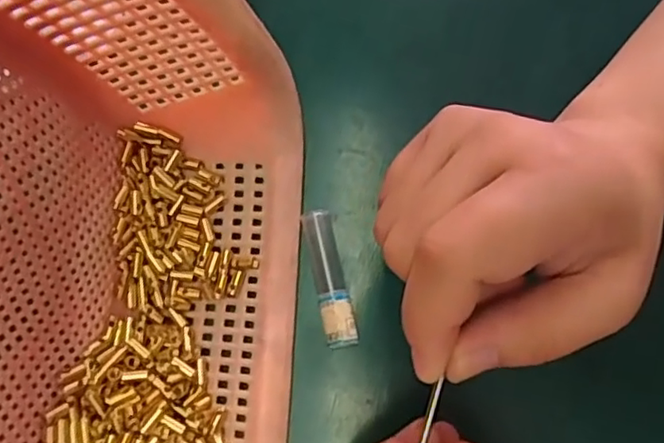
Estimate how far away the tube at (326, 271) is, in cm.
25.1
